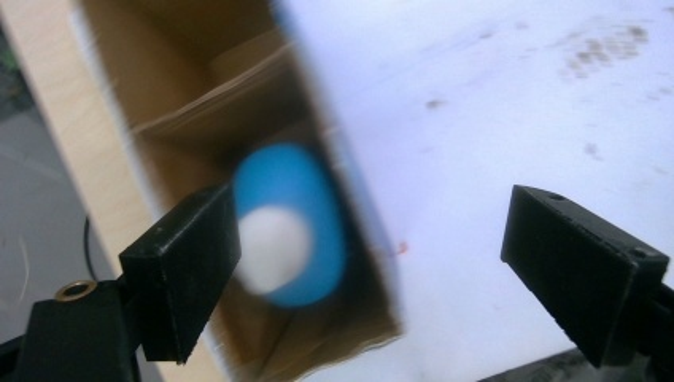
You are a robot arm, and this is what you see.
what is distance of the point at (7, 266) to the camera 47 in
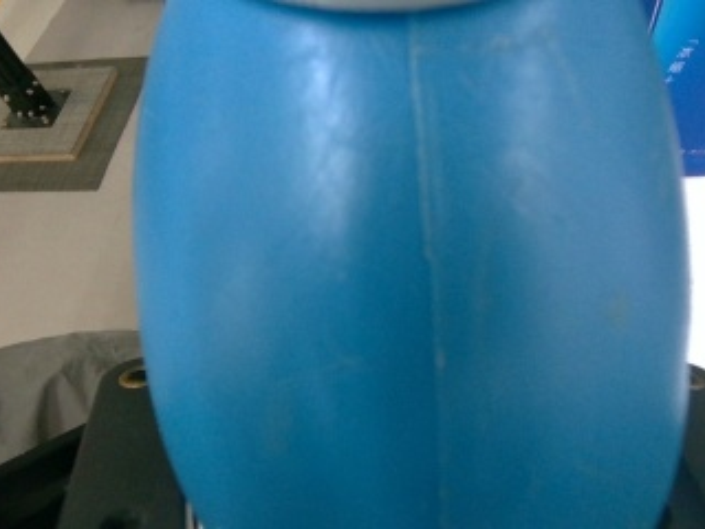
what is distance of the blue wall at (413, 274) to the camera 2 in
